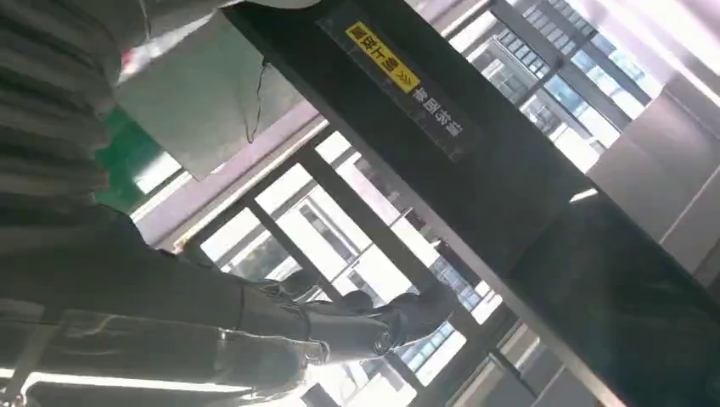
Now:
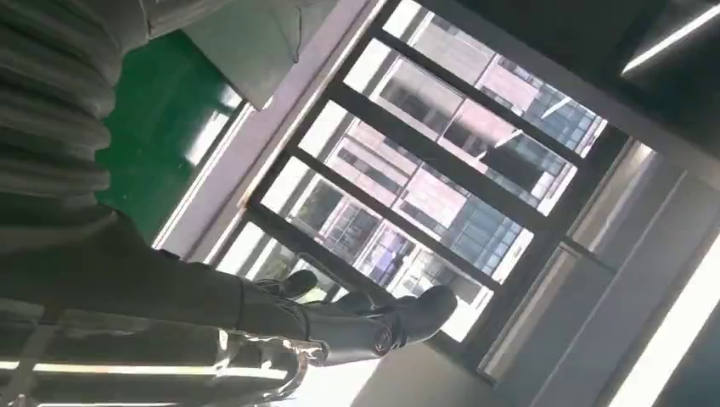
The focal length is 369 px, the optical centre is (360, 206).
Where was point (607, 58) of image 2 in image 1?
[521, 255]
